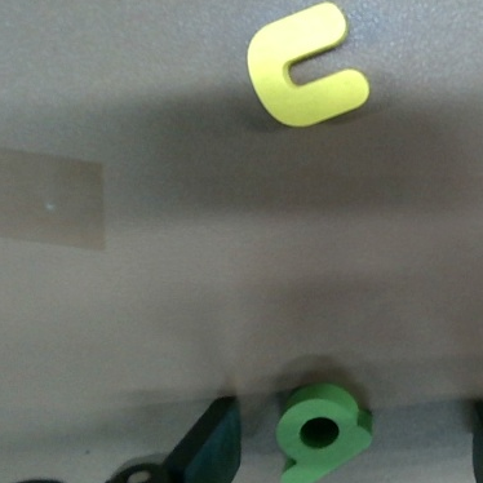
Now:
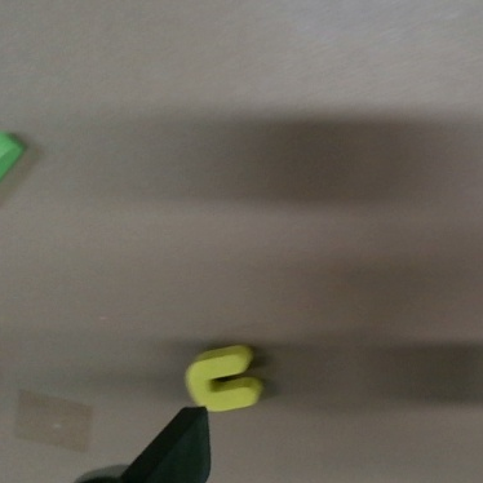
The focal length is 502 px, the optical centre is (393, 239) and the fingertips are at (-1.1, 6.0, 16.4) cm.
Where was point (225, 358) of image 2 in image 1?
[312, 11]
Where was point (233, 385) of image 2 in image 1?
[327, 75]
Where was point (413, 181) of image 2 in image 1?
out of view
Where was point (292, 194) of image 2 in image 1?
out of view
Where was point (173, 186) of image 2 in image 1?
out of view
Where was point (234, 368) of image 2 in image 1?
[327, 33]
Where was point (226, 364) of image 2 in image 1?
[314, 24]
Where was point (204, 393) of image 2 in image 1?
[281, 88]
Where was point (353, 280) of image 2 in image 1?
out of view
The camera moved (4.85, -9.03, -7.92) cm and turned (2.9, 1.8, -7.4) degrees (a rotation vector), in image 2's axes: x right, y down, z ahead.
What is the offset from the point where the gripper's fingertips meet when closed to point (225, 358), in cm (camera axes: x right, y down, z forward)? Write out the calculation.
Match in image 1: (312, 11)
Lens distortion: small
Without the rotation = (312, 11) rotated by (-2.9, -1.8, 7.4) degrees = (326, 31)
Parallax in y = 31 - 358 = -327 px
Pixels from centre = 31 - 239 = -208 px
Depth = (focal length × move down - pixels from centre × move ahead) / parallax = (502 × (-9.03) - (-208) × (-7.92)) / (-327) = (-4533.06 - 1647.36) / (-327) = -6180.42 / (-327) = 18.9 cm
Right of the camera = (x - centre x) × depth / focal length = (225 - 393) × 18.9 / 502 = -6.3 cm
Down from the camera = (y - centre y) × depth / focal length = (358 - 239) × 18.9 / 502 = 4.5 cm
From the fingertips = (right, down, depth) - fingertips = (-6.3, 4.5, 18.9) - (-1.1, 6.0, 16.4) = (-5.2, -1.5, 2.5) cm
Between the fingers? no
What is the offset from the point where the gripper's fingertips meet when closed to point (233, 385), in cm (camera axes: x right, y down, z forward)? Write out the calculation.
Match in image 1: (327, 75)
Lens distortion: small
Without the rotation = (327, 75) rotated by (-2.9, -1.8, 7.4) degrees = (332, 94)
Parallax in y = 94 - 385 = -291 px
Pixels from centre = 94 - 239 = -145 px
Depth = (focal length × move down - pixels from centre × move ahead) / parallax = (502 × (-9.03) - (-145) × (-7.92)) / (-291) = (-4533.06 - 1148.4) / (-291) = -5681.46 / (-291) = 19.5 cm
Right of the camera = (x - centre x) × depth / focal length = (233 - 393) × 19.5 / 502 = -6.2 cm
Down from the camera = (y - centre y) × depth / focal length = (385 - 239) × 19.5 / 502 = 5.7 cm
From the fingertips = (right, down, depth) - fingertips = (-6.2, 5.7, 19.5) - (-1.1, 6.0, 16.4) = (-5.1, -0.3, 3.1) cm
Between the fingers? no
